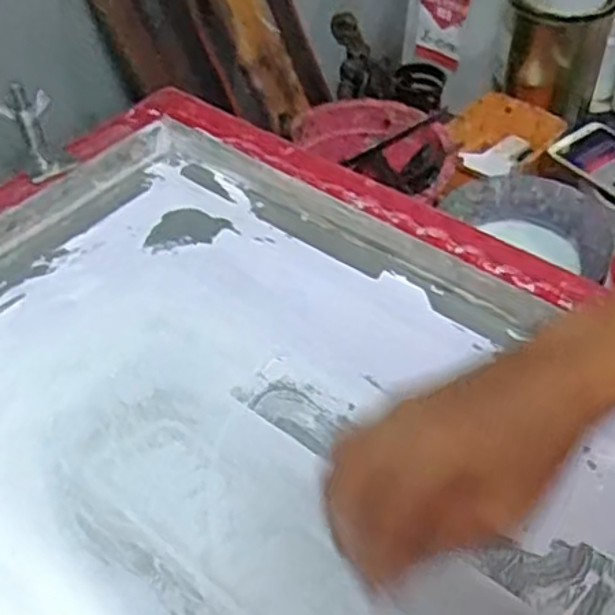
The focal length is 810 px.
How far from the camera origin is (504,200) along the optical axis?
77.3cm

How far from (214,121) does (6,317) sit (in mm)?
205

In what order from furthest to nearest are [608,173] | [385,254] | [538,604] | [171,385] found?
[608,173]
[385,254]
[171,385]
[538,604]

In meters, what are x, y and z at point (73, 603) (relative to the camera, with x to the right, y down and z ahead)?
(-0.111, 0.141, 0.377)

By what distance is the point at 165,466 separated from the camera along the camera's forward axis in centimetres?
43.2

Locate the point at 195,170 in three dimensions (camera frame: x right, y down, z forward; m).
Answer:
(-0.084, -0.102, 0.620)

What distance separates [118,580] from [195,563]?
0.123 feet

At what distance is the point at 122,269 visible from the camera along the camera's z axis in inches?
21.42

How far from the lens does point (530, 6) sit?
0.83 metres

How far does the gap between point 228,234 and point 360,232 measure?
9.4 centimetres

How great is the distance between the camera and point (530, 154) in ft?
2.69

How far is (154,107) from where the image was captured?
0.62m

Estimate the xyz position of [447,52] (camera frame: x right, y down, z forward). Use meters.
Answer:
(0.152, -0.275, 0.906)

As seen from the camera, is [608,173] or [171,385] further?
[608,173]

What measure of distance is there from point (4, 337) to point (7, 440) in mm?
81

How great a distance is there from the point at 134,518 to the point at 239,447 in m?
0.07

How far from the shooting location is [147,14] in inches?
27.26

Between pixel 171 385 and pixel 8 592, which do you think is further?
pixel 171 385

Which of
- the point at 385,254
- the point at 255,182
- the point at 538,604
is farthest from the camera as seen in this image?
the point at 255,182

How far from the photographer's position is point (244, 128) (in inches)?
23.43

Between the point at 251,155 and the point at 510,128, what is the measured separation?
1.331 ft

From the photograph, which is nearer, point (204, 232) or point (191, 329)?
point (191, 329)

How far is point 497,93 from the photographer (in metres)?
0.86
